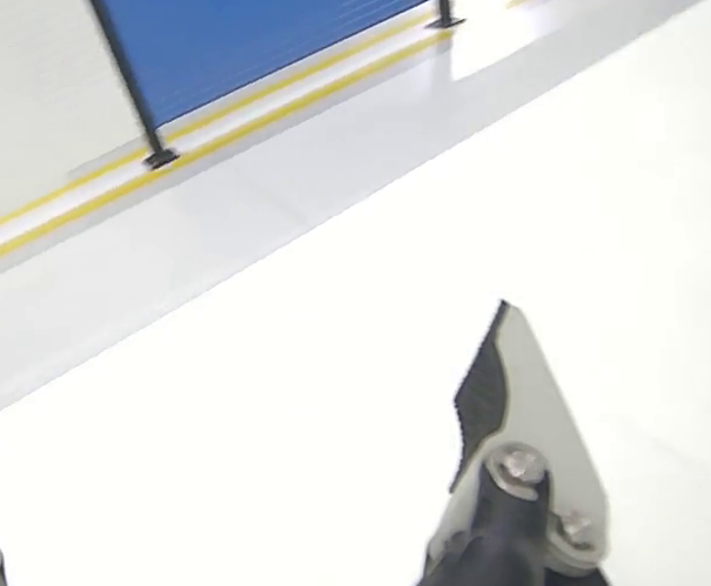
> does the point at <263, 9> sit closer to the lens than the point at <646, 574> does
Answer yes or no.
no
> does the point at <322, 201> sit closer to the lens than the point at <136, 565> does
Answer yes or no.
no
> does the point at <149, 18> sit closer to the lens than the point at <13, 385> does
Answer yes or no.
no
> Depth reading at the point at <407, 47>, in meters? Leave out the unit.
2.40
